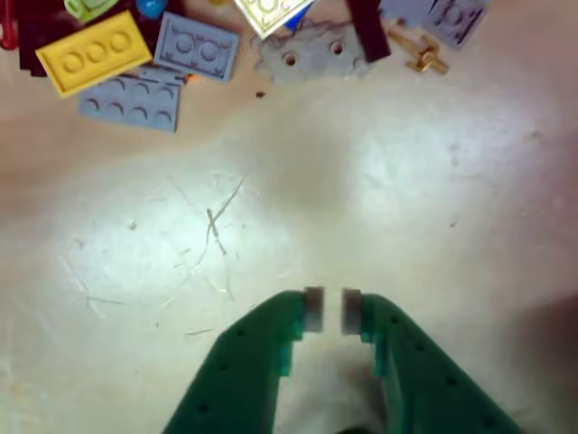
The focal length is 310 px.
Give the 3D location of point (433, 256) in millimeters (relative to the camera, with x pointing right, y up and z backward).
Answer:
(68, -16, -147)

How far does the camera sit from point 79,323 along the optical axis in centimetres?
14.2

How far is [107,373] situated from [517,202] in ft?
0.677

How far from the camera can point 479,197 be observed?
5.50 inches

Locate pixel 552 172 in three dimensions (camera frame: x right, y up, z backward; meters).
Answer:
(0.116, 0.022, -0.137)

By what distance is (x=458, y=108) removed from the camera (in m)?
0.128

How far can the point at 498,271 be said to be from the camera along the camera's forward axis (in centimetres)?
15.1

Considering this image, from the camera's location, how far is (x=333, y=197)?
5.37 inches

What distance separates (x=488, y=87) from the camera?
126 millimetres

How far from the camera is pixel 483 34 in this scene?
12.0 centimetres

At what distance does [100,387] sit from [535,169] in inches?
8.83

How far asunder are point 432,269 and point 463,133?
6.3 centimetres

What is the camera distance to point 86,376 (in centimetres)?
15.0

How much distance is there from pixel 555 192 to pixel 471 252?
4.4 centimetres
